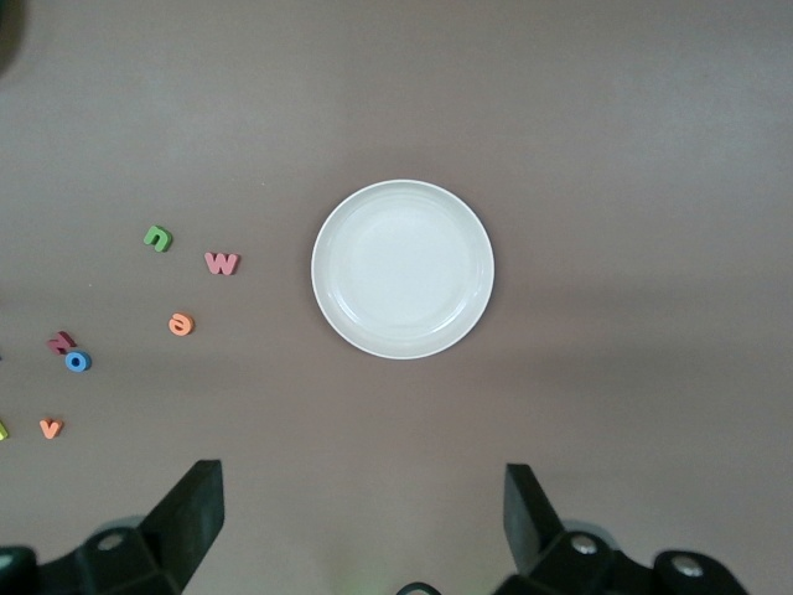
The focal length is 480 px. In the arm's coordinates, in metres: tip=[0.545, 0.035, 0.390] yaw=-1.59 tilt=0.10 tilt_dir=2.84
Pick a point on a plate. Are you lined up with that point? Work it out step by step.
Plate: at (403, 267)
Spot straight below the gripper: (395, 280)
Error right in the picture ≈ 0.008 m
Error up in the picture ≈ 0.016 m
Picture right, in the arm's axes = (cos(yaw), sin(yaw)) = (cos(-1.59), sin(-1.59)) = (-0.019, -1.000)
Picture up, in the arm's axes = (-sin(yaw), cos(yaw)) = (1.000, -0.019)
Move = error right × picture right + error up × picture up = 0.008 × (-0.019, -1.000) + 0.016 × (1.000, -0.019) = (0.016, -0.008) m
Target = tip + move = (0.545, 0.035) + (0.016, -0.008) = (0.561, 0.027) m
Distance to move = √(0.016² + (-0.008)²) = 0.018 m
Lined up (within 0.02 m)? 0.018 < 0.02, so yes
